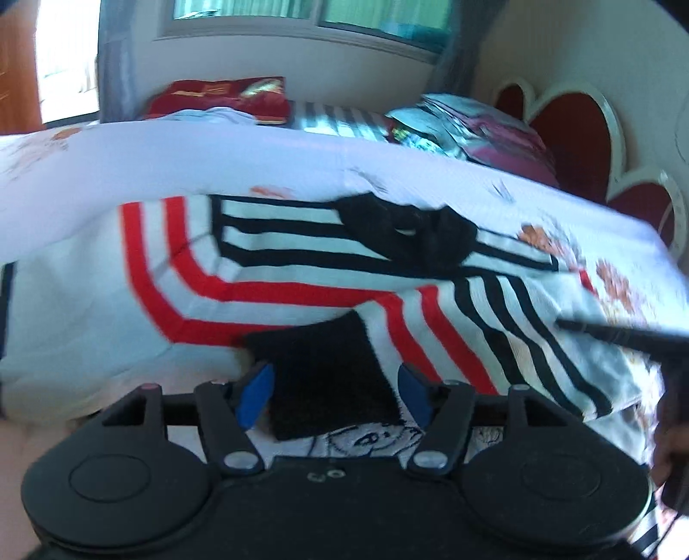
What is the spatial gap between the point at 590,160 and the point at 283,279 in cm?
142.9

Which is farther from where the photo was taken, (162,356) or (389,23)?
(389,23)

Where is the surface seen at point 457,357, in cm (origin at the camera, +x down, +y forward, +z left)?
(4.5, 20.6, -8.2)

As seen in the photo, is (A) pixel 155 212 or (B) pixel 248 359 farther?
(A) pixel 155 212

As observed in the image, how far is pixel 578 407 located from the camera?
7.59 inches

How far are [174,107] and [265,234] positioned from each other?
121.2cm

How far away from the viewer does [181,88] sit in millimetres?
1212

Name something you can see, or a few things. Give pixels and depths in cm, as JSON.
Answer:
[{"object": "black cuff", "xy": [327, 371], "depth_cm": 18.3}, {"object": "floral bed sheet", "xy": [258, 163], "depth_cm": 35.8}, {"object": "striped garment", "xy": [302, 275], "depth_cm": 24.4}]

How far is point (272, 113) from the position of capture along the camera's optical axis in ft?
3.833

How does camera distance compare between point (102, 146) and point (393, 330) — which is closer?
point (393, 330)

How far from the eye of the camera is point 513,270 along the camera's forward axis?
309 millimetres

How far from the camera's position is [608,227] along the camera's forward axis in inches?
18.89

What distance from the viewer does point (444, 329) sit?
21.9cm

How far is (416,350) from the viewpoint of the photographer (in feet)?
0.672

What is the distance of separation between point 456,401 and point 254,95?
4.810 ft

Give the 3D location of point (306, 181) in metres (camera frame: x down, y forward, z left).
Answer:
(-0.126, 0.347, 0.035)

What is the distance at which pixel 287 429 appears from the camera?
6.30 inches

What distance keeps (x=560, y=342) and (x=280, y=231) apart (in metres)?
0.275
